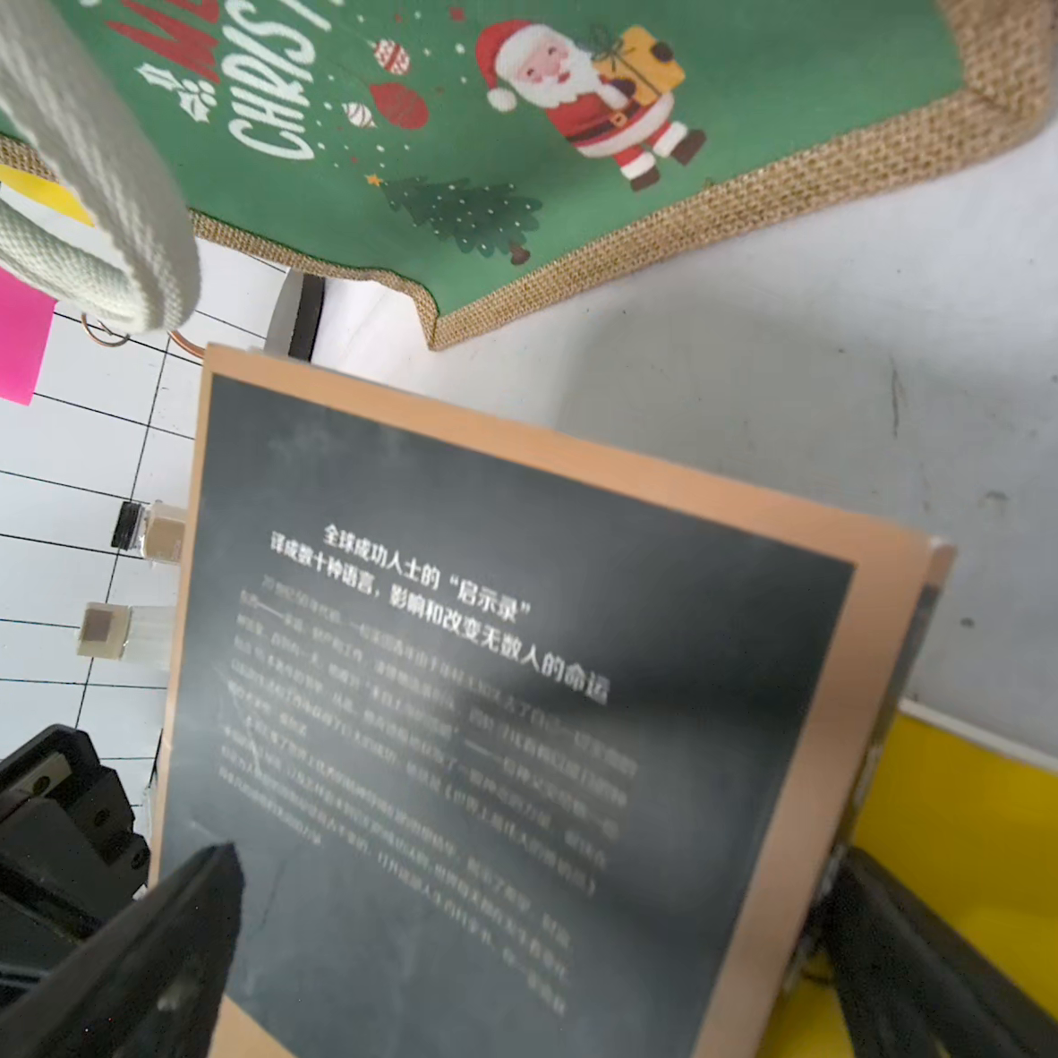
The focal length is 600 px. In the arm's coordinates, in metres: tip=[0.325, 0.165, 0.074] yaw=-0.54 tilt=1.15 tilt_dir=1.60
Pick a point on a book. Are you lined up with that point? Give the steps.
Book: at (538, 661)
Going straight down, the gripper lands at: (533, 879)
Gap right in the image ≈ 0.012 m
Gap up in the image ≈ 0.029 m
Image right, in the arm's axes = (cos(yaw), sin(yaw)) = (cos(-0.54), sin(-0.54)) = (0.858, -0.514)
Image up, in the arm's axes = (-sin(yaw), cos(yaw)) = (0.514, 0.858)
Move = gap right × image right + gap up × image up = 0.012 × (0.858, -0.514) + 0.029 × (0.514, 0.858) = (0.025, 0.019) m
New position = tip + move = (0.325, 0.165) + (0.025, 0.019) = (0.350, 0.184) m
Length of the move = √(0.025² + 0.019²) = 0.031 m
Lined up (within 0.02 m)? 0.031 ≥ 0.02, so no
